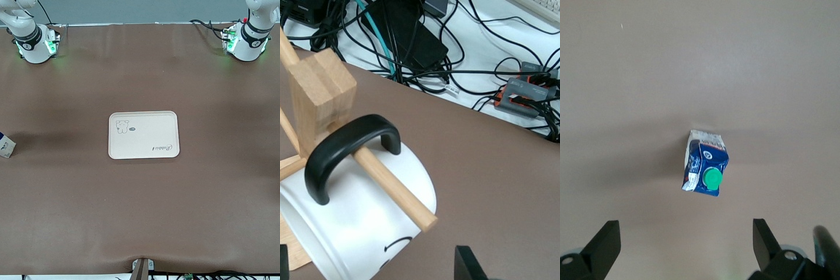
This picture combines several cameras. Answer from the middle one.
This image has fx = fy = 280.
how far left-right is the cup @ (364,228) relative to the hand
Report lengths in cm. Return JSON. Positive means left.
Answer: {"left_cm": 0.4}
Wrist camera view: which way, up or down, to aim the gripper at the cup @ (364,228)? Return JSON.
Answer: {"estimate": "up"}
